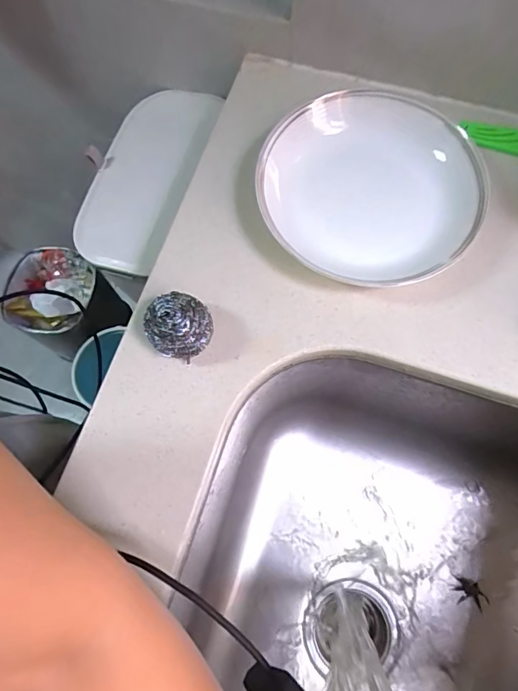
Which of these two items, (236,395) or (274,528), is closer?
(236,395)

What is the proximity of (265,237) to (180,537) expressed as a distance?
272 millimetres

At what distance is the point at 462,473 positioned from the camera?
1.827 feet

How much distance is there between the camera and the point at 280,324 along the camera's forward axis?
0.38 meters

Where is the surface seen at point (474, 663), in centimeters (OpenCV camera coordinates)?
(25.4, 37.5, 51.2)

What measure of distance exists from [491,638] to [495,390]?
34.9 centimetres

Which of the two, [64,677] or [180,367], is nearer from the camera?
[64,677]

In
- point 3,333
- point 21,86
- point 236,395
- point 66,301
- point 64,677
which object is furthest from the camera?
point 3,333

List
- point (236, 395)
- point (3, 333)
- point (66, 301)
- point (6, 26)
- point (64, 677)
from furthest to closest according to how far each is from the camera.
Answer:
point (3, 333)
point (66, 301)
point (6, 26)
point (236, 395)
point (64, 677)

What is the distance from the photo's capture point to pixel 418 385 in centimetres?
40.7

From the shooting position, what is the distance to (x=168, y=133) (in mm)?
516

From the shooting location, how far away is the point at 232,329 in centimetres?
38.2

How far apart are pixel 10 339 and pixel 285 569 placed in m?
1.05

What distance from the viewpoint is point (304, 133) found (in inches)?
16.01

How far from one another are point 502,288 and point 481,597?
1.262 ft

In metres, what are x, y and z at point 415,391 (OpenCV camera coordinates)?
(0.153, 0.045, 0.422)

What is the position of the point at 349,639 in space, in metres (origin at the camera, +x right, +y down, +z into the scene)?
(0.092, 0.300, 0.440)

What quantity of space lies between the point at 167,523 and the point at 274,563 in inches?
10.41

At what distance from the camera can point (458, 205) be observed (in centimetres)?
37.4

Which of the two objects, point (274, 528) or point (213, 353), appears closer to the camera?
point (213, 353)

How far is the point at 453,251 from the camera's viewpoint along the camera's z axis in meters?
0.37

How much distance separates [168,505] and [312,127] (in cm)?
36.2

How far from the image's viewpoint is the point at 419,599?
20.96 inches
